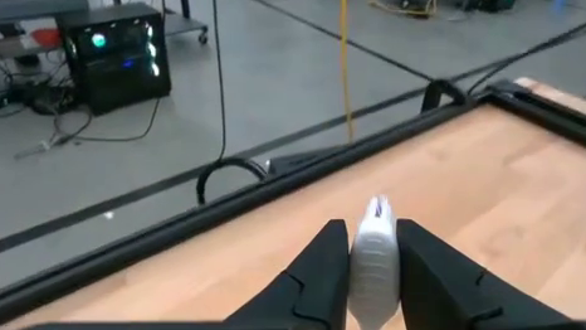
In this image, the depth of the point at 562,251 is roughly forty centimetres.
The point at 410,153 appears at a camera distance of fifty-five centimetres.
Looking through the camera, the point at 409,18 is about three hundred ninety-nine centimetres away.
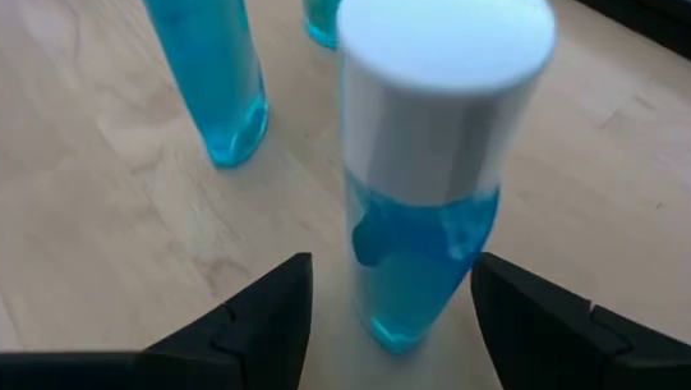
In this image, the depth of the point at 49,302 is roughly twelve centimetres.
The point at 288,179 appears at a camera distance of fifteen centimetres.
Looking through the camera, the point at 321,142 is about sixteen centimetres away.
